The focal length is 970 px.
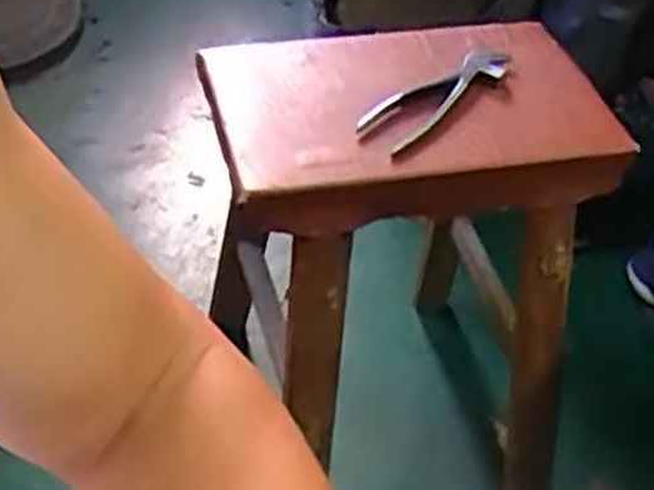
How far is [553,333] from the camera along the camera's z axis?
0.964 meters

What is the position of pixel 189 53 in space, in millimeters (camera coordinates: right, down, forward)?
(-258, -363, 1863)

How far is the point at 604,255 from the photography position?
1.410m

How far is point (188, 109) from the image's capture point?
170.4 centimetres

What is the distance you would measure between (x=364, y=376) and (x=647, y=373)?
0.401 metres

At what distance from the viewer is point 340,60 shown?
937mm

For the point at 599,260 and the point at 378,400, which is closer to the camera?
the point at 378,400

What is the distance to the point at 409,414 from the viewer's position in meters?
1.269

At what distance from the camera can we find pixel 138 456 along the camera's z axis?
1.252 feet

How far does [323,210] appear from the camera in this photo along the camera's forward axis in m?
0.831

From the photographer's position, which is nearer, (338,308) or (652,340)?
(338,308)

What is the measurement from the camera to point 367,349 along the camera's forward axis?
1.335 meters

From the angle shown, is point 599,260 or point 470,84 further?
point 599,260

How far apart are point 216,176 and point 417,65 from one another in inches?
28.34

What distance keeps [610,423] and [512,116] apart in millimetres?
617

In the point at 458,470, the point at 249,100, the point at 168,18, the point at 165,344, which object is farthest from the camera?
the point at 168,18

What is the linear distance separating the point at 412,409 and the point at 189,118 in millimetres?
699

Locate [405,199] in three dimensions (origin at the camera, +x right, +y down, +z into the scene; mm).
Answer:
(68, -40, 840)

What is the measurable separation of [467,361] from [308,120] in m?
0.574

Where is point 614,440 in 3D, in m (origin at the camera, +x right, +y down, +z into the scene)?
(0.397, 0.271, 1.322)

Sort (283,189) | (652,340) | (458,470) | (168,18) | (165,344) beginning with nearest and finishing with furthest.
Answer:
(165,344) → (283,189) → (458,470) → (652,340) → (168,18)

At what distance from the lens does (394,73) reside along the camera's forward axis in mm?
953

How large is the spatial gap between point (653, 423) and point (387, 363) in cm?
37.0
